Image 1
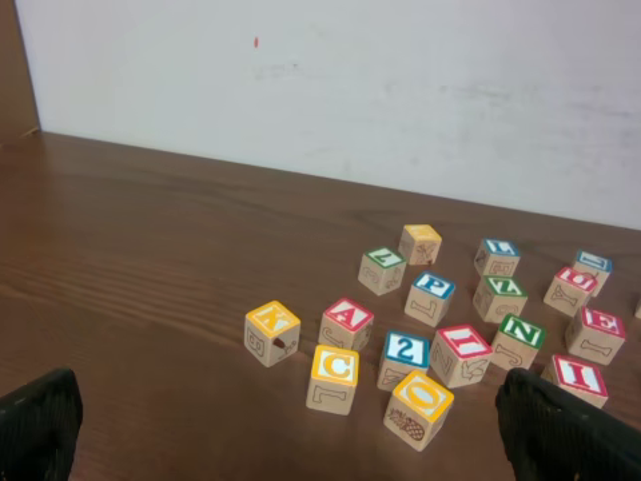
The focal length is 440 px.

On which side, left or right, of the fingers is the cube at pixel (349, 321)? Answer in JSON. {"result": "right"}
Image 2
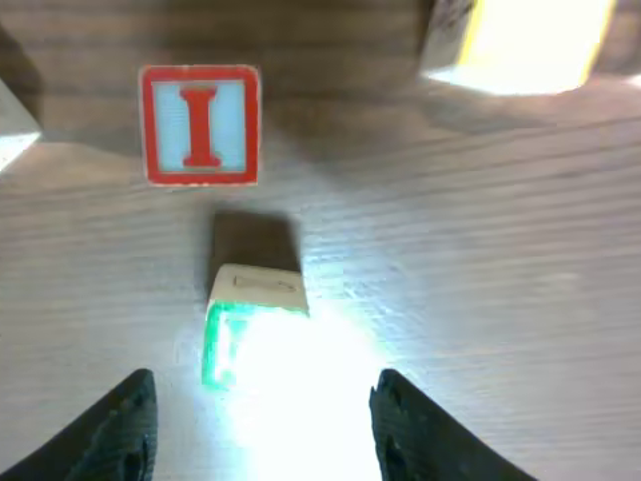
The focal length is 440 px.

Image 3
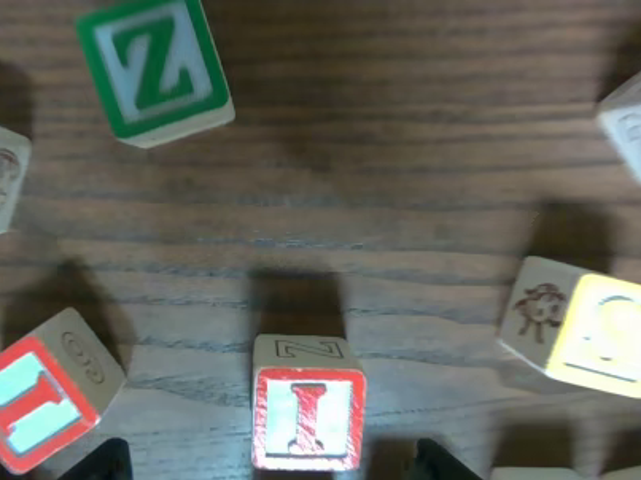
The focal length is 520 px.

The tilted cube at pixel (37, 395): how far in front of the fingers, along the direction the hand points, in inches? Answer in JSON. {"result_in": 1.5}
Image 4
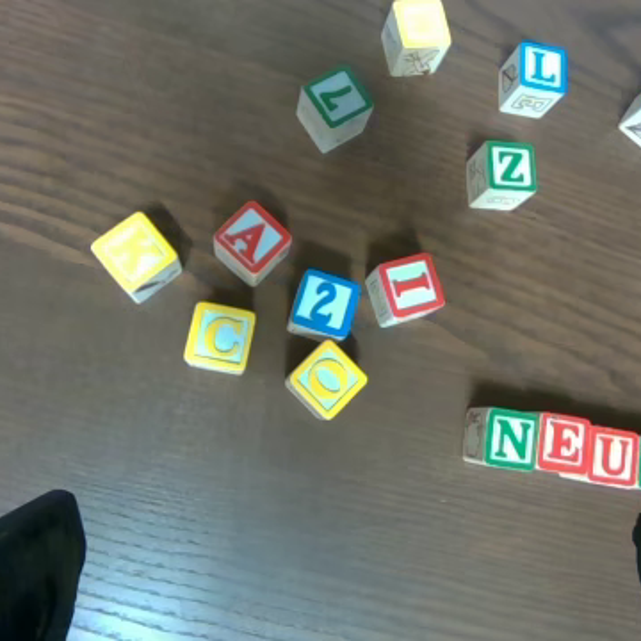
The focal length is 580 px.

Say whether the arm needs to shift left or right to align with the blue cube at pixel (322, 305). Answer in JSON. {"result": "left"}
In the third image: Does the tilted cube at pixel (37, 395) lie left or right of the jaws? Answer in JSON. {"result": "left"}
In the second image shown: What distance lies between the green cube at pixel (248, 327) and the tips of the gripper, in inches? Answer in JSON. {"result_in": 1.2}
